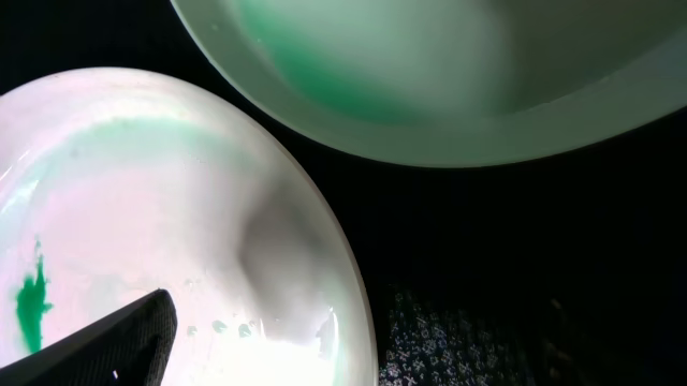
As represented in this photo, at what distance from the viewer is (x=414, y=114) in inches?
4.22

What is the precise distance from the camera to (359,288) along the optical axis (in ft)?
0.369

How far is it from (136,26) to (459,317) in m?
0.156

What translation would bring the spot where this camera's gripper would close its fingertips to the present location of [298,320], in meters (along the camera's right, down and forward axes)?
(-0.014, 0.009, 0.023)

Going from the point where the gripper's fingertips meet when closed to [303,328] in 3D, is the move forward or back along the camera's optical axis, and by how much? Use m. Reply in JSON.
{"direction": "forward", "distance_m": 0.023}

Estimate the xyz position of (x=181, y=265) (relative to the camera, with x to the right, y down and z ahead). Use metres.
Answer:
(-0.058, 0.027, 0.126)

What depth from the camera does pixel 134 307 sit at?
0.080 m

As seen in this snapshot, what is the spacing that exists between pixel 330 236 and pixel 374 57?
0.194 ft

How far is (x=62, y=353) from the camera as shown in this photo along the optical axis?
61mm

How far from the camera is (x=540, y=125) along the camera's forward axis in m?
0.091

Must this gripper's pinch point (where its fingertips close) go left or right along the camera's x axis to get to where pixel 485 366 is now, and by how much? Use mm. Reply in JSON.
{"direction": "right", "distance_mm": 47}

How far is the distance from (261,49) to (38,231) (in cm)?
11.6

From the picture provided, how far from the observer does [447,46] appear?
0.106 m

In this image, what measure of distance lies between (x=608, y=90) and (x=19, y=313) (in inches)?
8.56

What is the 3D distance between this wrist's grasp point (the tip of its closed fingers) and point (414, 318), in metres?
0.033

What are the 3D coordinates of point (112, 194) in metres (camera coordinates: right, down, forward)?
(-0.087, 0.001, 0.132)

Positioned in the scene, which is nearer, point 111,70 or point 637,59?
point 637,59

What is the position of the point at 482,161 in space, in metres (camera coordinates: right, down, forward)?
(0.035, -0.007, 0.086)

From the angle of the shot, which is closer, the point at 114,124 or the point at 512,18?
the point at 512,18

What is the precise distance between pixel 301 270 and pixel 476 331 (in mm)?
60

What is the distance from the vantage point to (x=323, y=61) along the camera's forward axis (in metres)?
0.113

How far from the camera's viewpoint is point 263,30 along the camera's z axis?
11.5cm

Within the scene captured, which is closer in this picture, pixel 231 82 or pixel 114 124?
pixel 231 82

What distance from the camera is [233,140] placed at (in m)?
0.118

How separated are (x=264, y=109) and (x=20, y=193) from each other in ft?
0.378
